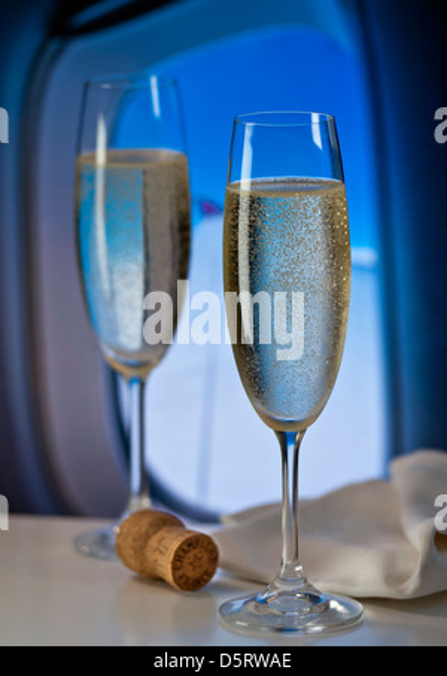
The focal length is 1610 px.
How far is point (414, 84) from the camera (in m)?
1.095
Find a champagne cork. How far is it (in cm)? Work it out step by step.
Position in the image: (166, 550)
Edges: (119, 529), (215, 571)
Size in the image = √((215 - 119)² + (571 - 529)²) = 105 px
Real size ≈ 4.7 cm
Depth = focal length × real size / size in the image = 1610 × 4.7 / 105 = 72.1 cm
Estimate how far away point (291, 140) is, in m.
0.660
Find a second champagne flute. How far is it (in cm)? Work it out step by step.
Position in the image: (133, 241)
Edges: (111, 554), (133, 81)
Size in the image = √((133 - 111)² + (554 - 81)²) = 474 px
Real size ≈ 24.4 cm
Depth = focal length × real size / size in the image = 1610 × 24.4 / 474 = 82.9 cm
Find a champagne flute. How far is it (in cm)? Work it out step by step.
Position in the image: (286, 322)
Edges: (286, 112), (291, 630)
Size in the image = √((291 - 286)² + (630 - 112)²) = 518 px
Real size ≈ 21.4 cm
Depth = focal length × real size / size in the image = 1610 × 21.4 / 518 = 66.5 cm
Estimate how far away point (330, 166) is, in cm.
66.7
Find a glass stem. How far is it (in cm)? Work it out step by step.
Position in the image: (289, 511)
Edges: (289, 432), (289, 587)
Size in the image = 587 - 432 = 155 px
Real size ≈ 6.6 cm
Depth = focal length × real size / size in the image = 1610 × 6.6 / 155 = 68.6 cm
